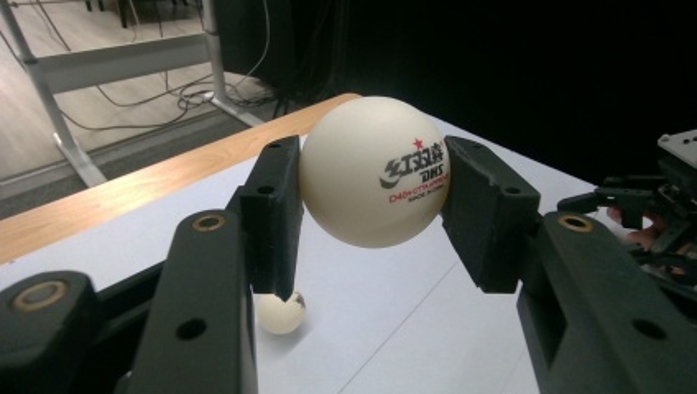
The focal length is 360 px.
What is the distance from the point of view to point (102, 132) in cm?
173.5

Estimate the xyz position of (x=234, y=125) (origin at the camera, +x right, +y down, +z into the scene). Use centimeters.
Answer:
(-60.5, -38.2, 191.2)

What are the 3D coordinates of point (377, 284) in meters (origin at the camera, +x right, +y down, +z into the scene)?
(0.030, 0.087, 0.349)

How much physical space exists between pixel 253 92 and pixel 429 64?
122.9cm

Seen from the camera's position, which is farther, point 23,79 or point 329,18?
point 23,79

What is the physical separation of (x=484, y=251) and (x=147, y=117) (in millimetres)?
2162

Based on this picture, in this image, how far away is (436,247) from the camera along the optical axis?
1.307 ft

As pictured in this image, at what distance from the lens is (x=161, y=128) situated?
181.9 centimetres

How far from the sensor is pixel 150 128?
180.6cm

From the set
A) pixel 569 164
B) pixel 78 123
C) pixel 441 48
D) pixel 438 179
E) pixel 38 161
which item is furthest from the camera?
pixel 78 123

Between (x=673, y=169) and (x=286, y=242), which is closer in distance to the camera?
(x=286, y=242)

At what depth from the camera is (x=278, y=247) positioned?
3.30 inches

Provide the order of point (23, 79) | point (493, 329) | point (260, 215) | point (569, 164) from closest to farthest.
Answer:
point (260, 215) < point (493, 329) < point (569, 164) < point (23, 79)

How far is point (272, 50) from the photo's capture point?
73.76 inches

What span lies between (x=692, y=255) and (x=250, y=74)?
6.735ft

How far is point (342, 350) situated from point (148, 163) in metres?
1.571

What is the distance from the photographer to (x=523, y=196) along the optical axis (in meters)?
0.080

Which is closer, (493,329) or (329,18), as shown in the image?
(493,329)

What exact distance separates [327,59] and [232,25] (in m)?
0.609

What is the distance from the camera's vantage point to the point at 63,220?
40.2cm

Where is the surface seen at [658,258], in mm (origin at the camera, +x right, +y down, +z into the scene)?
(271, 54, 307)

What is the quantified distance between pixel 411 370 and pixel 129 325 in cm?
26.5

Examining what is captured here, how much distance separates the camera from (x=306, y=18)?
5.499 ft
